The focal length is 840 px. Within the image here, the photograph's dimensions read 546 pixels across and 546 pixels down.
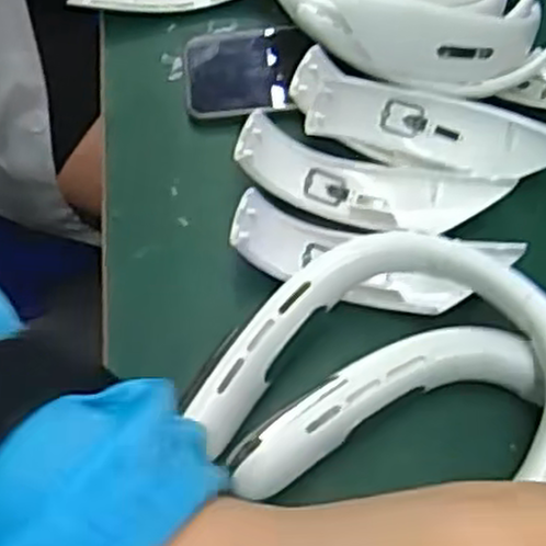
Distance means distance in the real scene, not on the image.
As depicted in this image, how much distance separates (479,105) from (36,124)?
0.453 m

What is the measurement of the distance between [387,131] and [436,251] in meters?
0.140

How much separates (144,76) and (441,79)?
227 mm

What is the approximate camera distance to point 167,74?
633 millimetres

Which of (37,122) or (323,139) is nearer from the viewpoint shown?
(323,139)

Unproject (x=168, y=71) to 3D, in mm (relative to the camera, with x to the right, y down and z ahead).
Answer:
(-81, -155, 634)

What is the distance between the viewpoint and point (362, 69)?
566 mm

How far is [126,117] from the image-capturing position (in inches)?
24.76

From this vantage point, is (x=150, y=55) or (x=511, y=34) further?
(x=150, y=55)

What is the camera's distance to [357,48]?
560 mm

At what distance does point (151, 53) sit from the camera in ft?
2.110

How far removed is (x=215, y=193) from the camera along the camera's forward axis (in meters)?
0.603

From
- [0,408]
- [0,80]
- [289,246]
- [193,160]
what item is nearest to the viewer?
[0,408]

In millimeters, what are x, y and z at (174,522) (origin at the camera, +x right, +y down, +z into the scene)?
(-17, 44, 149)

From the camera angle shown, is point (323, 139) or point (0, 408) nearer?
point (0, 408)

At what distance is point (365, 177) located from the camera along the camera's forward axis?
58.3cm

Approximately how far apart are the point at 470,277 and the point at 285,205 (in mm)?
140

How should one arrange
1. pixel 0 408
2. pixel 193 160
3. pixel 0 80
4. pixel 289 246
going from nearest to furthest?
pixel 0 408 → pixel 289 246 → pixel 193 160 → pixel 0 80

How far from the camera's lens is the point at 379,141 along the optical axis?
0.586 m

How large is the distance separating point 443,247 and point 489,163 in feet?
0.391

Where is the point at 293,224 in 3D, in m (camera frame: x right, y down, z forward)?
(0.013, -0.032, 0.553)

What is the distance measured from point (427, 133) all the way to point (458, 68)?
53 millimetres

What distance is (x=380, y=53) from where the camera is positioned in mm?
556
